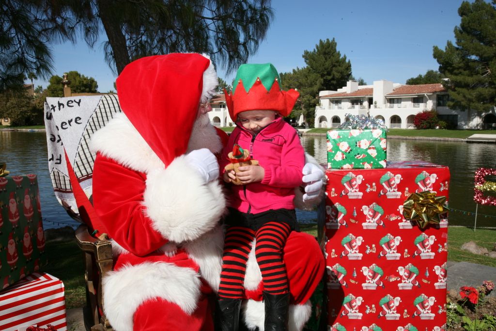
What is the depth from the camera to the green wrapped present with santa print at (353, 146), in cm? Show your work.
Opposite edges: (326, 148), (387, 148)
Actual span parallel to the image plane ≈ 37.3 cm
Apparent span = 387 - 326 = 61 px
Focal length ≈ 380 px
Depth = focal length · actual span / apparent span = 380 · 37.3 / 61 = 232.4 cm
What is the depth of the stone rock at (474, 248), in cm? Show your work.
Opposite edges: (462, 244), (488, 253)
Actual span parallel to the image plane ≈ 33.8 cm
Apparent span = √((488 - 462)² + (253 - 244)²) = 28 px
Depth = focal length · actual span / apparent span = 380 · 33.8 / 28 = 458.7 cm
